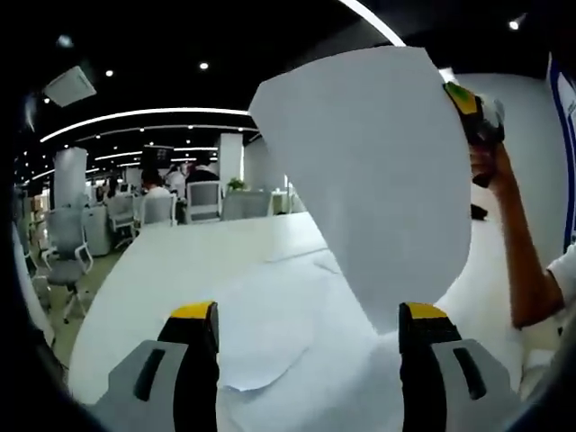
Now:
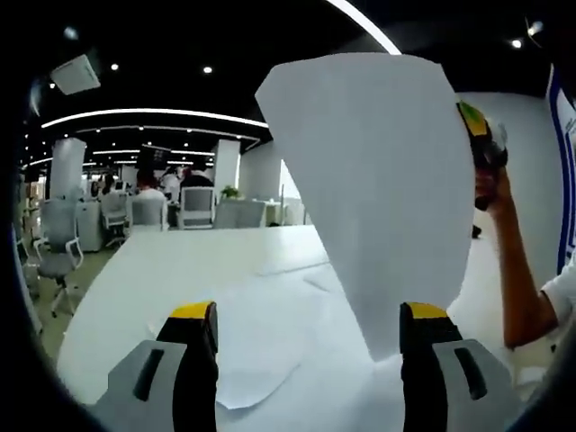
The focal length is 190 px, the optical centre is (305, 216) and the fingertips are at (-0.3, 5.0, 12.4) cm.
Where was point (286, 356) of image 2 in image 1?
[294, 339]
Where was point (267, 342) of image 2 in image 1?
[276, 326]
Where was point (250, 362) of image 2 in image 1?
[258, 346]
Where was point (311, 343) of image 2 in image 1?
[319, 324]
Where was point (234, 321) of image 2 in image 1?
[242, 309]
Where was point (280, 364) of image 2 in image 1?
[288, 347]
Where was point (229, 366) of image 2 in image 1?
[237, 352]
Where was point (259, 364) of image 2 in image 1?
[267, 348]
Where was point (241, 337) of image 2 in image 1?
[249, 324]
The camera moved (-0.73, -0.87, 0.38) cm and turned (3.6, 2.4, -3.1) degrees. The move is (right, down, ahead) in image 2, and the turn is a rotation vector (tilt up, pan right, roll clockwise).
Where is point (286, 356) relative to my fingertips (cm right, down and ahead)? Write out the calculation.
Match in image 1: (294, 339)
Lens distortion: too large to triangulate
Estimated depth ≈ 19.8 cm
Right of the camera ≈ -2.5 cm
Down from the camera ≈ 18.4 cm
From the fingertips = (right, down, depth) - fingertips = (-2.5, 18.4, 19.8) - (-0.3, 5.0, 12.4) = (-2.2, 13.4, 7.4) cm
Between the fingers? no
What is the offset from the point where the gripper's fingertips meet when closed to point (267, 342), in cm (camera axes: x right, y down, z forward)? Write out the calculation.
Match in image 1: (276, 326)
Lens distortion: too large to triangulate
Estimated depth ≈ 22.3 cm
Right of the camera ≈ -5.4 cm
Down from the camera ≈ 17.9 cm
From the fingertips = (right, down, depth) - fingertips = (-5.4, 17.9, 22.3) - (-0.3, 5.0, 12.4) = (-5.1, 12.9, 9.9) cm
Between the fingers? no
